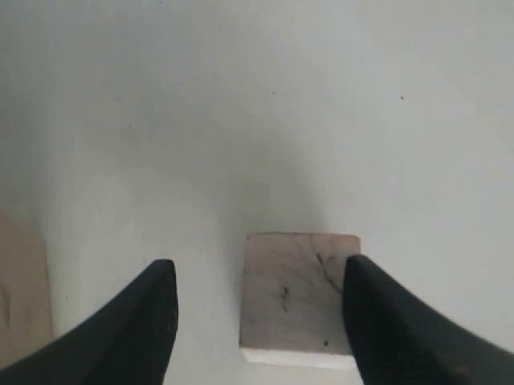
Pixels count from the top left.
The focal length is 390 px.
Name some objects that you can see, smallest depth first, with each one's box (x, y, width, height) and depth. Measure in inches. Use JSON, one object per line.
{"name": "wooden block", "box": [240, 233, 121, 136], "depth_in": 5.1}
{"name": "wooden block", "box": [0, 212, 53, 156], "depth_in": 6.0}

